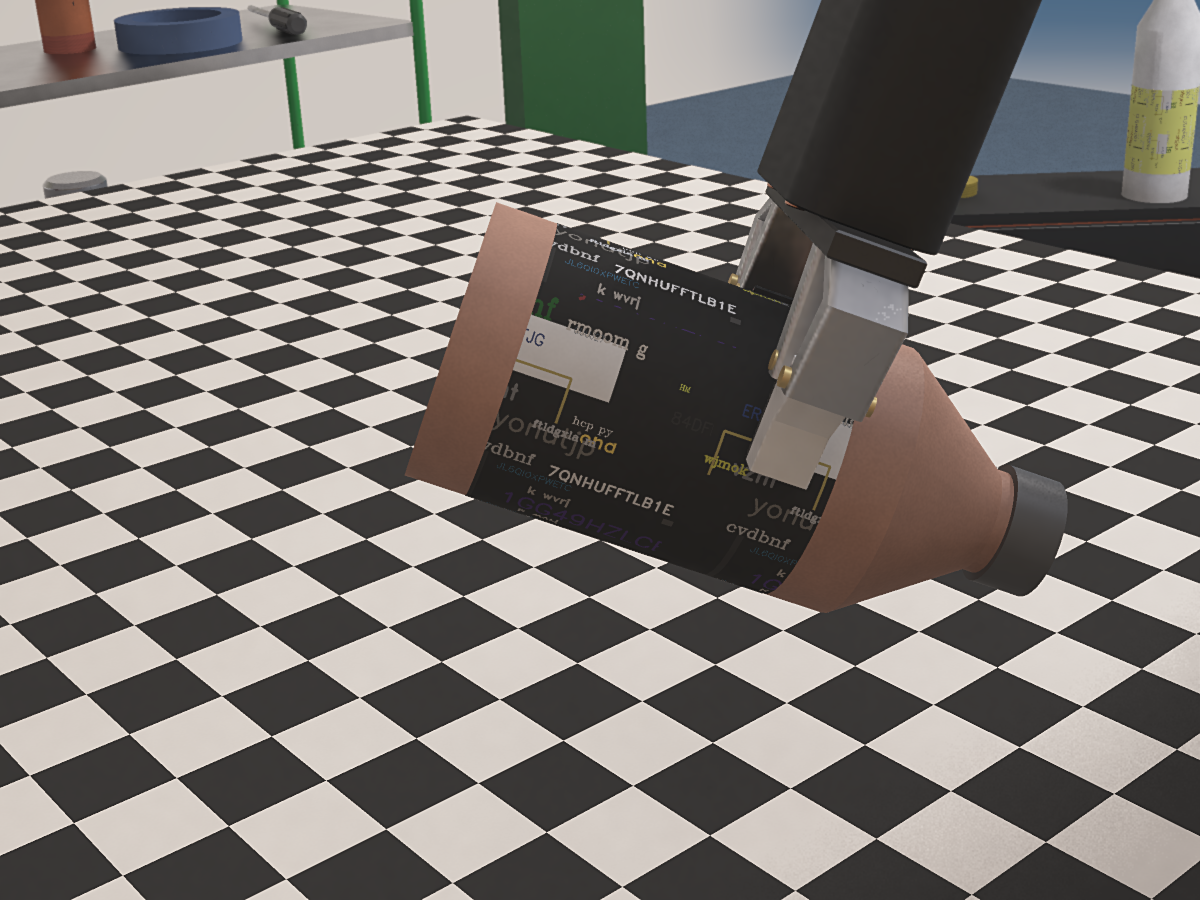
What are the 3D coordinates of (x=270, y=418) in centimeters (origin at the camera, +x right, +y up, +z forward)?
(-14.6, 1.4, 71.3)

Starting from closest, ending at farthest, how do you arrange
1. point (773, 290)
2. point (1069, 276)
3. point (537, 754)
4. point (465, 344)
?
point (465, 344) → point (773, 290) → point (537, 754) → point (1069, 276)

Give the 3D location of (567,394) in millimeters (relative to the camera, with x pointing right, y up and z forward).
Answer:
(-7, 12, 349)

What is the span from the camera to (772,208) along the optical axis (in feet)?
1.335

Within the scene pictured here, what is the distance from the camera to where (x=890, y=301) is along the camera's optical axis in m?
0.319

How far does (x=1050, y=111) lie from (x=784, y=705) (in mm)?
5353

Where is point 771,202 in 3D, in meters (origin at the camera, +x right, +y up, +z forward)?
(0.045, 0.064, 0.418)

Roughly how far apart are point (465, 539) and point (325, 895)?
203 millimetres

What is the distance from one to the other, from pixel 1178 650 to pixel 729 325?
0.228 m

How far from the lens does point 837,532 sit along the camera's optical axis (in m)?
0.359

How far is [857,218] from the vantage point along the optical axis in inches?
13.18

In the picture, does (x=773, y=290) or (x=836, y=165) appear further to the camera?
(x=773, y=290)

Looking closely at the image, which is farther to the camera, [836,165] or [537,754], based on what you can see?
[537,754]

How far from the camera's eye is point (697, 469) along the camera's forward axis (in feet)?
1.162

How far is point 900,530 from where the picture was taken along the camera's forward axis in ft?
1.186

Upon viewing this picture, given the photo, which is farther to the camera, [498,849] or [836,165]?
[498,849]

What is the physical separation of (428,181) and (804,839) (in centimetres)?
76.3

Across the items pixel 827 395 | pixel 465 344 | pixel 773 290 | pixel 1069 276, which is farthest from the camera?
pixel 1069 276

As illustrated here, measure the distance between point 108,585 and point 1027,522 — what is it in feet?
1.106

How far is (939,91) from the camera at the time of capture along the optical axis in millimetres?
328

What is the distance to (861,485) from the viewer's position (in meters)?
0.356

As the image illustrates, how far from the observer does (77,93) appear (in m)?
1.261
